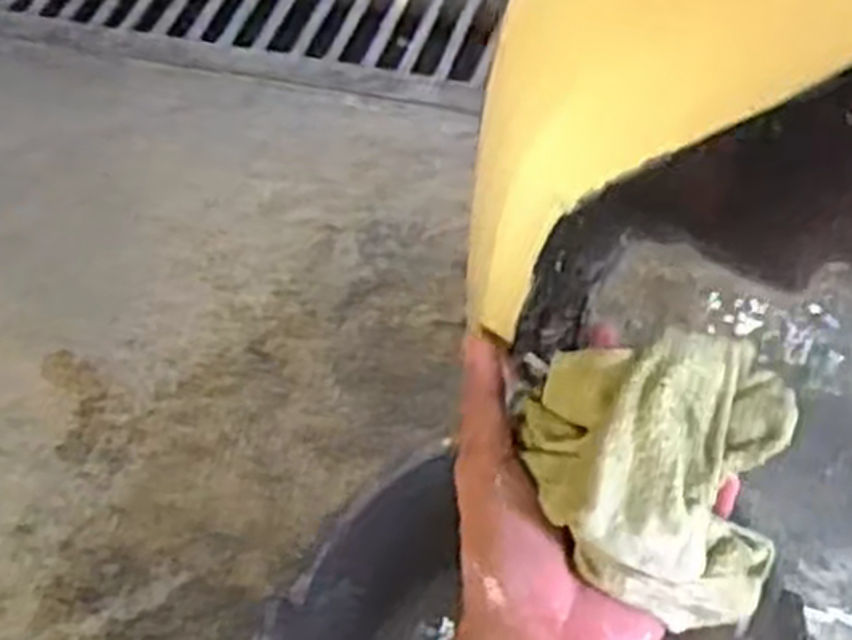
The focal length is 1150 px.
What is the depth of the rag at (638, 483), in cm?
47.0
